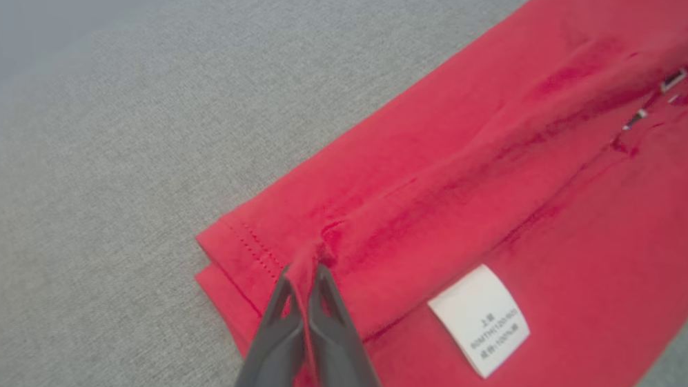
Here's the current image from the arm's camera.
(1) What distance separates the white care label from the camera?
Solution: about 4.6 inches
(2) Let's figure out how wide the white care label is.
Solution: about 1.0 inches
